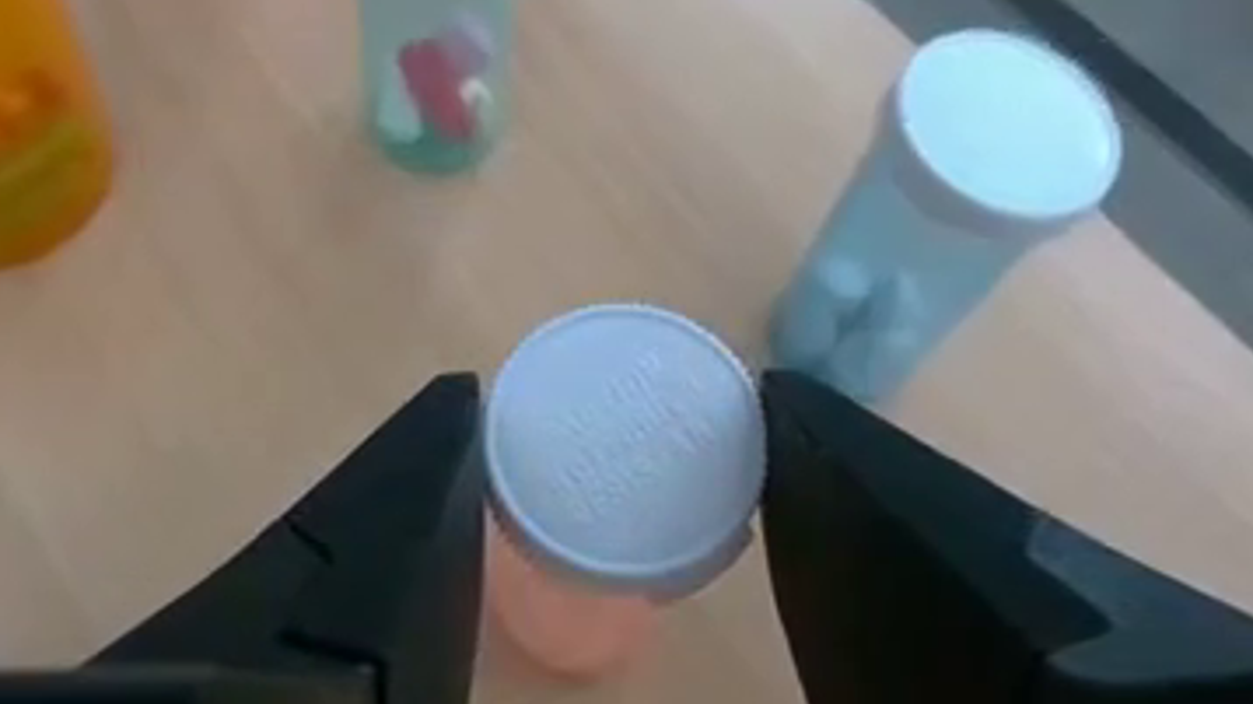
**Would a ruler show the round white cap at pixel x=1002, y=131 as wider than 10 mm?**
yes

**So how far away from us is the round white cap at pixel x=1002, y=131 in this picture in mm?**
about 128 mm

